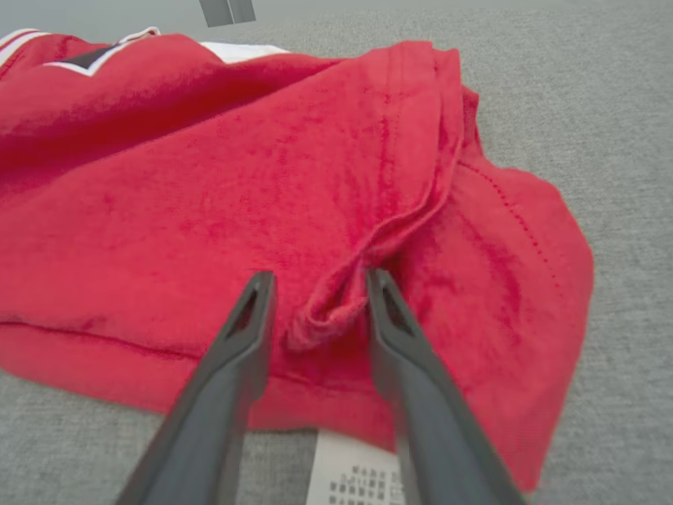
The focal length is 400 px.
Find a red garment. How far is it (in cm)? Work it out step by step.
Pixel: (146, 172)
Edge pixels: (149, 408), (214, 56)
Size in pixels = sqrt((214 - 149)**2 + (408 - 56)**2) = 358 px
Physical size ~ 12.4 cm
Depth = focal length * physical size / size in pixels = 400 * 12.4 / 358 = 13.9 cm
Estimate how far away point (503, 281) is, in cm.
10.8
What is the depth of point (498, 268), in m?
0.109
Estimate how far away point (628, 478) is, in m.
0.089
